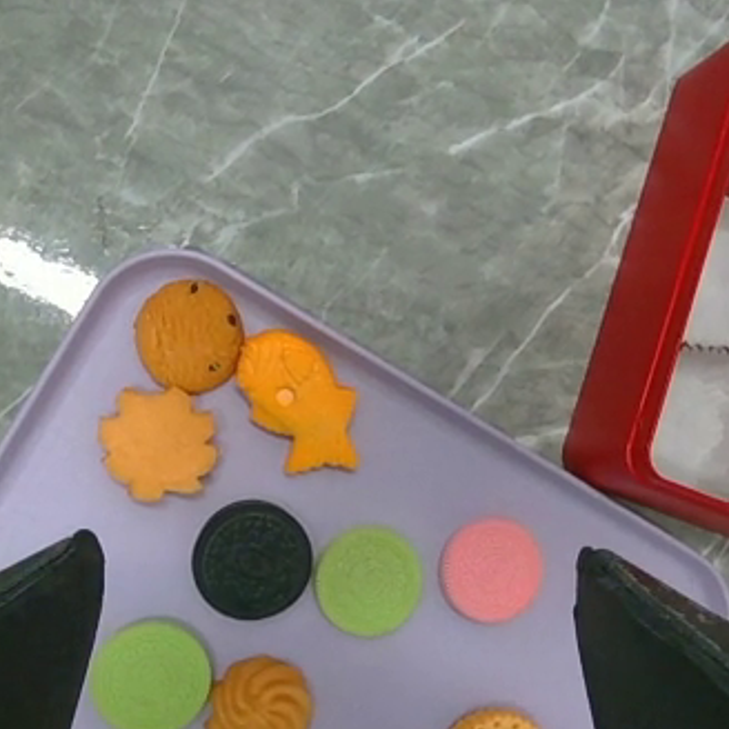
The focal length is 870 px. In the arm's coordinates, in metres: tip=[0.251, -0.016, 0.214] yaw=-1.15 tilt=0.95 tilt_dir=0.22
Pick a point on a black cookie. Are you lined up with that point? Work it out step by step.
Black cookie: at (252, 558)
Going straight down, the gripper lands at: (223, 523)
Gap right in the picture ≈ 0.011 m
Gap up in the picture ≈ -0.014 m
Picture right, in the arm's axes = (cos(yaw), sin(yaw)) = (cos(-1.15), sin(-1.15)) = (0.408, -0.913)
Picture up, in the arm's axes = (-sin(yaw), cos(yaw)) = (0.913, 0.408)
Move = gap right · picture right + gap up · picture up = 0.011 · (0.408, -0.913) + (-0.014) · (0.913, 0.408) = (-0.008, -0.016) m
Goal = tip + move = (0.251, -0.016) + (-0.008, -0.016) = (0.243, -0.032) m
Distance to move = √((-0.008)² + (-0.016)²) = 0.018 m
Lined up (within 0.02 m)? 0.018 < 0.02, so yes
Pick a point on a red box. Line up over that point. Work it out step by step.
Red box: at (692, 165)
Going straight down, the gripper lands at: (223, 523)
Gap right in the picture ≈ 0.184 m
Gap up in the picture ≈ 0.147 m
Picture right, in the arm's axes = (cos(yaw), sin(yaw)) = (cos(-1.15), sin(-1.15)) = (0.408, -0.913)
Picture up, in the arm's axes = (-sin(yaw), cos(yaw)) = (0.913, 0.408)
Move = gap right · picture right + gap up · picture up = 0.184 · (0.408, -0.913) + 0.147 · (0.913, 0.408) = (0.209, -0.108) m
Goal = tip + move = (0.251, -0.016) + (0.209, -0.108) = (0.460, -0.124) m
Distance to move = √(0.209² + (-0.108)²) = 0.235 m
Lined up already (within 0.02 m)? 0.235 ≥ 0.02, so no
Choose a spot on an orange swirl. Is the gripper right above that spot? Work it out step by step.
Orange swirl: at (263, 703)
Going straight down, the gripper lands at: (223, 523)
Gap right in the picture ≈ 0.016 m
Gap up in the picture ≈ -0.069 m
Picture right, in the arm's axes = (cos(yaw), sin(yaw)) = (cos(-1.15), sin(-1.15)) = (0.408, -0.913)
Picture up, in the arm's axes = (-sin(yaw), cos(yaw)) = (0.913, 0.408)
Move = gap right · picture right + gap up · picture up = 0.016 · (0.408, -0.913) + (-0.069) · (0.913, 0.408) = (-0.056, -0.043) m
Goal = tip + move = (0.251, -0.016) + (-0.056, -0.043) = (0.195, -0.059) m
Distance to move = √((-0.056)² + (-0.043)²) = 0.071 m
Lined up (within 0.02 m)? 0.071 ≥ 0.02, so no
